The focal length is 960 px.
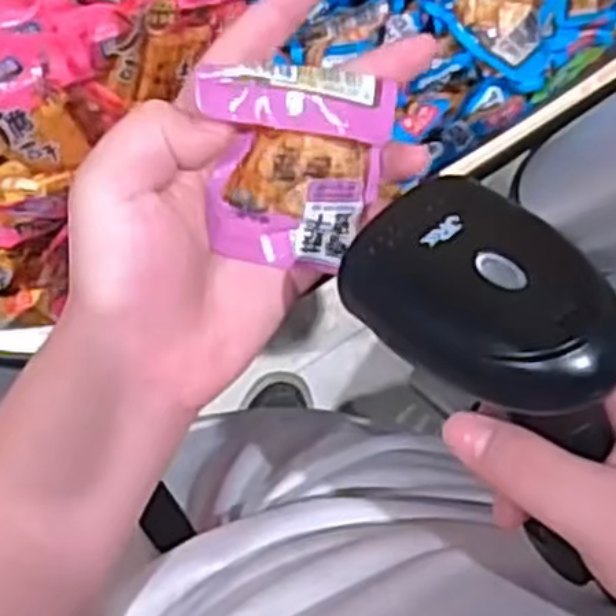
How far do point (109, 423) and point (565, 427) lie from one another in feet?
0.516

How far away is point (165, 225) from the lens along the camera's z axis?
0.325 meters

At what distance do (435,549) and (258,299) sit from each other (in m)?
0.127

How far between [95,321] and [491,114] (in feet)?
1.008

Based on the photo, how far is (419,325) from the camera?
11.94 inches

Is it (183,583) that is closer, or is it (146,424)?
(146,424)

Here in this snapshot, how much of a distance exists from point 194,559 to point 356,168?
0.609 feet

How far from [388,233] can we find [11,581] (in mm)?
183

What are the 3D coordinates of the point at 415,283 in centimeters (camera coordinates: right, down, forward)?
(3.4, -0.8, 30.1)

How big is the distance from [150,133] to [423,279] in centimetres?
10.5

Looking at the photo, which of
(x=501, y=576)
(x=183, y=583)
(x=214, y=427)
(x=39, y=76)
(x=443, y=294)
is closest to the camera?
(x=443, y=294)

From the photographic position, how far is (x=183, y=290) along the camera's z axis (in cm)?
33.5

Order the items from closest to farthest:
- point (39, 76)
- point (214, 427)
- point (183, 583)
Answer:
point (183, 583) < point (39, 76) < point (214, 427)

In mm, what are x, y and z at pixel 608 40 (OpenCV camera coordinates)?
(181, -161, 565)

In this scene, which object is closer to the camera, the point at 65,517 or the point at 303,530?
the point at 65,517

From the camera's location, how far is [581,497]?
29.2 cm

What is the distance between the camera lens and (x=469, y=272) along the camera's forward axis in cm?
29.3

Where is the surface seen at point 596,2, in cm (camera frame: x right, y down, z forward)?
(17.4, -18.4, 56.6)

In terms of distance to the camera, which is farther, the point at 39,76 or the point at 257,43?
the point at 39,76

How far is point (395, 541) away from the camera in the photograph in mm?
397

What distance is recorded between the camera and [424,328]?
11.92 inches

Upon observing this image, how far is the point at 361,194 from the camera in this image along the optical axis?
36.7 cm

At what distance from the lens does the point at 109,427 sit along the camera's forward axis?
0.341m
